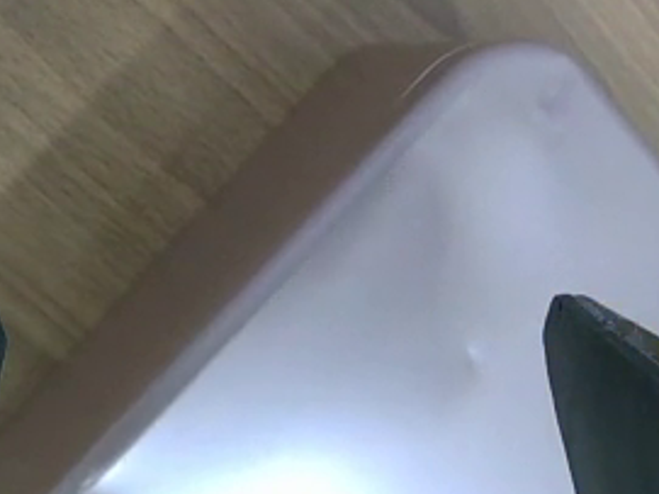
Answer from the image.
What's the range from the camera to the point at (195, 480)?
18.4 cm
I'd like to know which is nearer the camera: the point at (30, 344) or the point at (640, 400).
the point at (640, 400)
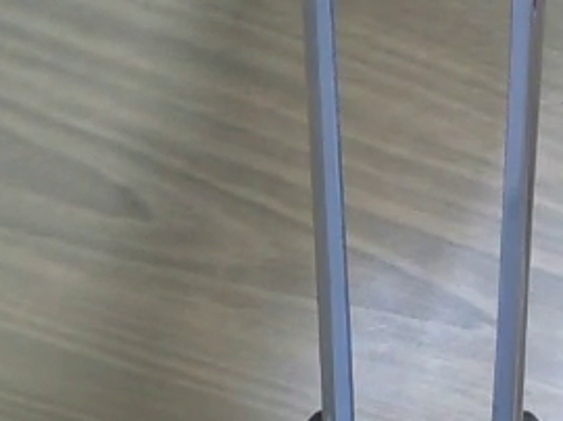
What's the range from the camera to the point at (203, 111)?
27.3 cm
